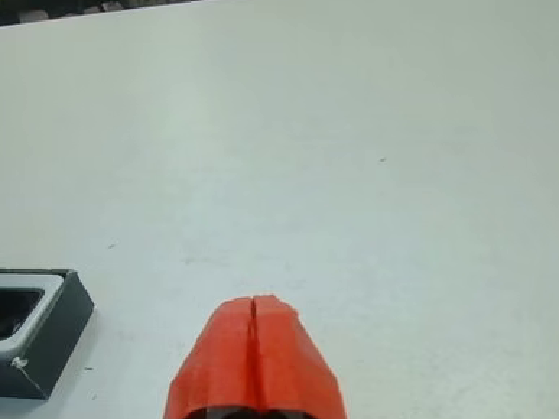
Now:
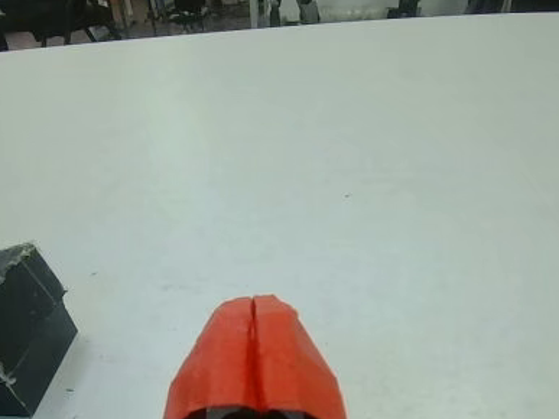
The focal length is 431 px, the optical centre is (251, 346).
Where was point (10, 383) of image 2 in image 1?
[22, 365]
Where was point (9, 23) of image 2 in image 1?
[22, 1]
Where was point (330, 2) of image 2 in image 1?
out of view
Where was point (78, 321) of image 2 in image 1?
[94, 296]
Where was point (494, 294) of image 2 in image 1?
[545, 265]
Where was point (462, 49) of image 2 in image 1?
[498, 9]
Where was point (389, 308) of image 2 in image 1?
[428, 281]
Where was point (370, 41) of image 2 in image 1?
[398, 2]
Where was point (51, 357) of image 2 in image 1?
[67, 334]
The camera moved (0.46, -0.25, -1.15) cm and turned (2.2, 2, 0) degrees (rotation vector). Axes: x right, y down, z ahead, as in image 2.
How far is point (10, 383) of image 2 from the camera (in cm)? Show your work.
In image 1: (22, 365)
Lens distortion: small
Corrected for the turn = (22, 365) rotated by (-2.2, -2, 0) degrees = (2, 382)
Parallax in x = 2 - 10 = -8 px, too small to triangulate
Depth ≈ 15.0 cm
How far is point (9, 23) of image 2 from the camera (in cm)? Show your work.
In image 1: (22, 1)
Lens distortion: small
Corrected for the turn = (22, 1) rotated by (-2.2, -2, 0) degrees = (9, 21)
Parallax in y = 21 - 23 = -2 px, too small to triangulate
Depth ≈ 202.6 cm
